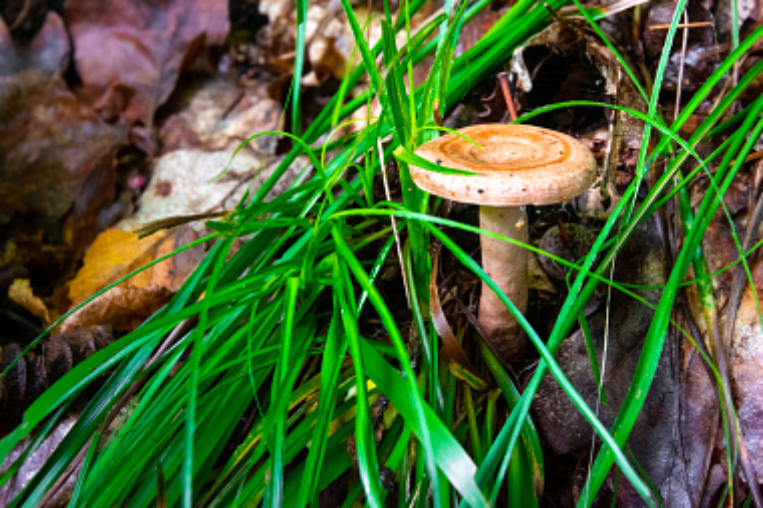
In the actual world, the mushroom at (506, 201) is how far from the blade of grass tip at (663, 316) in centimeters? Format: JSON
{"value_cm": 6.4}

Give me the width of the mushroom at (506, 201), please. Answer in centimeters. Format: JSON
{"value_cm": 5.4}

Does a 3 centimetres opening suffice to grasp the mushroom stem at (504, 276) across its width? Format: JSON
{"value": true}

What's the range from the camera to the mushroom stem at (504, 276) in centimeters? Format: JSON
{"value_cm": 32.0}

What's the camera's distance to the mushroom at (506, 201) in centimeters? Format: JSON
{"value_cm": 27.8}

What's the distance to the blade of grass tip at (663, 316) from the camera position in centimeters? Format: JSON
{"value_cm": 29.4}

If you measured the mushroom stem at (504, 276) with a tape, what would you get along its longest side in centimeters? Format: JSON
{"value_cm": 5.0}

